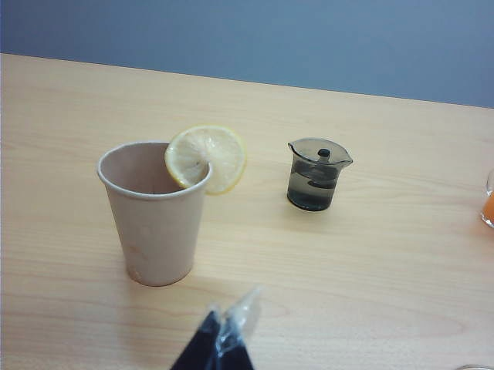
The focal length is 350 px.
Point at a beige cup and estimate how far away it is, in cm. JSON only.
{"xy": [157, 213], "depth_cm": 22.1}
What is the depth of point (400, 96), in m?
0.75
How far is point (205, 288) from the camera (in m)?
0.27
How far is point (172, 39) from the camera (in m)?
0.71
